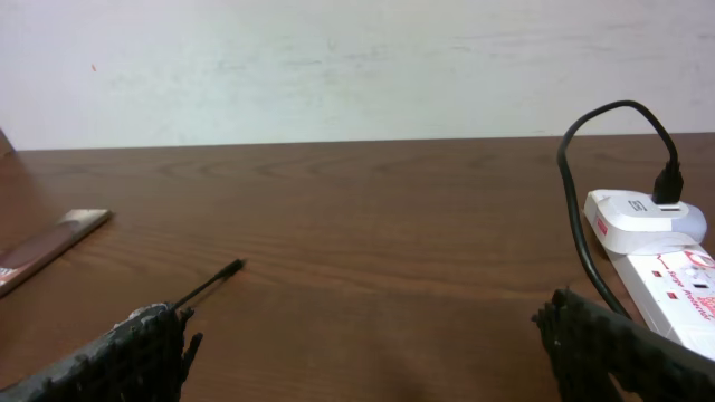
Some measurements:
How far forward must the end effector still travel before its fingertips come level with the white adapter at x=649, y=233?
A: 0.059 meters B: 0.317 meters C: 0.181 meters D: 0.103 meters
C
how far left or right do the fingers have to go to be in line with the white adapter at x=649, y=233
A: 0.237 meters to the left B: 0.237 meters to the right
B
